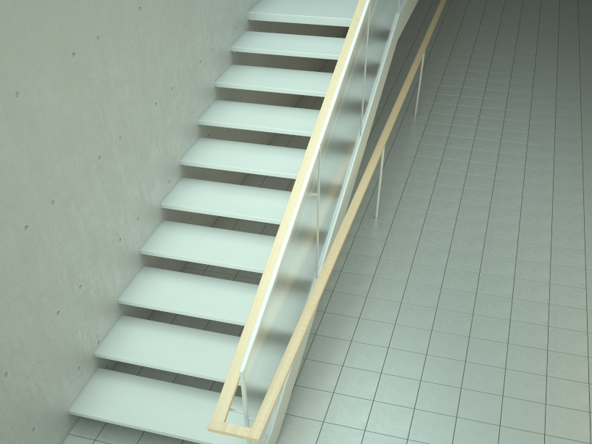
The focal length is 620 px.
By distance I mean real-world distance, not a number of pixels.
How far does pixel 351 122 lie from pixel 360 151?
59cm

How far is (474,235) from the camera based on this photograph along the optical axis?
22.0ft

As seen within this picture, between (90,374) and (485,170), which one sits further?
(485,170)

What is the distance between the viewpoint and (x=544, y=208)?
7130 millimetres

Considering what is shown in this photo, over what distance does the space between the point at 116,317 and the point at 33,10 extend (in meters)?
2.14

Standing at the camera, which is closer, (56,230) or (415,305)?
(56,230)

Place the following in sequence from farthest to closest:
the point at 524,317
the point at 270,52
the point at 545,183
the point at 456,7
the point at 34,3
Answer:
the point at 456,7, the point at 545,183, the point at 270,52, the point at 524,317, the point at 34,3

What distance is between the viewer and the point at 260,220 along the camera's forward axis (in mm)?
5472

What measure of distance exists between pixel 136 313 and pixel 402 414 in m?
2.45

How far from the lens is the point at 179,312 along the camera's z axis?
491 cm

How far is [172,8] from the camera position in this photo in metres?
5.67

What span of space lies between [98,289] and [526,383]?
3.44 m

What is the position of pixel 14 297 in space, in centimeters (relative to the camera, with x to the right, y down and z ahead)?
(-174, 44, 382)

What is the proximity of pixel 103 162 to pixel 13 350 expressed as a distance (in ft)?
5.16

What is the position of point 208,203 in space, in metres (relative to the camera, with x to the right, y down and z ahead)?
(-0.76, -0.15, 5.67)

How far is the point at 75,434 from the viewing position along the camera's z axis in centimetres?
440

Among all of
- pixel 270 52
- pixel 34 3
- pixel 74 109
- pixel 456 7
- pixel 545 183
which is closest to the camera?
pixel 34 3

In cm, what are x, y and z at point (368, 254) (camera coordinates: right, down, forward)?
(73, 32, 643)

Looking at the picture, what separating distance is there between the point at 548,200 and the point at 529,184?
38 centimetres

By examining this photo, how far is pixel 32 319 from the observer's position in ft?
13.1

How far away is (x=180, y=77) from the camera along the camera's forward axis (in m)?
5.92

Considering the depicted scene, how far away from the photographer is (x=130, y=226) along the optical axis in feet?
17.1

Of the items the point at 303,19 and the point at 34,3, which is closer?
the point at 34,3
